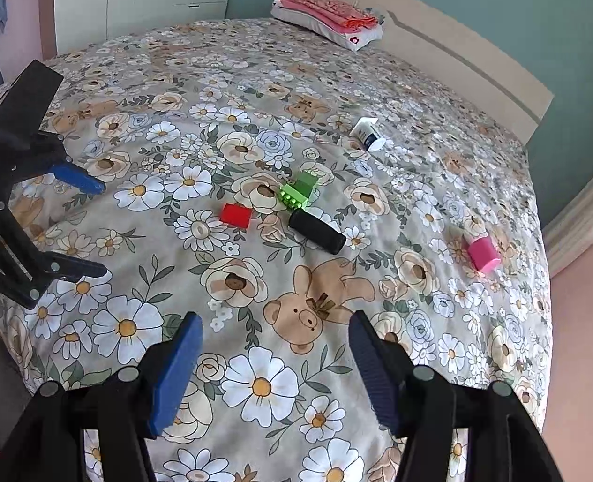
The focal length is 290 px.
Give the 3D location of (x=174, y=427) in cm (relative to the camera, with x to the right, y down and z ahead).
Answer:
(-11.2, 17.7, 21.3)

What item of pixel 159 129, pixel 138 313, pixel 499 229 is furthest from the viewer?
pixel 499 229

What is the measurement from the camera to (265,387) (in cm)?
27.0

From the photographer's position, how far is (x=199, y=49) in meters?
0.836

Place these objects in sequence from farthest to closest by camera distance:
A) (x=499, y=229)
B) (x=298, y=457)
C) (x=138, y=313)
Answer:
(x=499, y=229)
(x=138, y=313)
(x=298, y=457)

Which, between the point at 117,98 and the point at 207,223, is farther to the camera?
the point at 117,98

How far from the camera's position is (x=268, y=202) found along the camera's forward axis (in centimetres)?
44.4

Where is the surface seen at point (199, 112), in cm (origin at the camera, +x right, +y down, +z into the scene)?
(-20.0, -27.2, 53.9)

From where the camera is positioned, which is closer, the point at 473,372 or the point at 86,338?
the point at 86,338

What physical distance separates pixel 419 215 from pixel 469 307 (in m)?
0.204

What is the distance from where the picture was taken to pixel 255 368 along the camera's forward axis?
0.913ft

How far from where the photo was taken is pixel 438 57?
1403 millimetres

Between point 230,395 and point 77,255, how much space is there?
255 millimetres

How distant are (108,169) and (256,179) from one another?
253mm

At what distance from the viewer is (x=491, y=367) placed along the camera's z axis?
1.218 feet

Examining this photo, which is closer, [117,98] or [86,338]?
[86,338]

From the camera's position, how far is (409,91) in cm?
112.0

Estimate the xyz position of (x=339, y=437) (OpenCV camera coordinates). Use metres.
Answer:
(0.051, 0.210, 0.256)

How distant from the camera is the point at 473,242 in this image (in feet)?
1.664

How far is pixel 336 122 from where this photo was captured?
677 millimetres

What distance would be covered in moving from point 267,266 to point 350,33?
1.565 m

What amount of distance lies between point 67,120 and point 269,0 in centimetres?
224.3

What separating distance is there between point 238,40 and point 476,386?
138.5cm
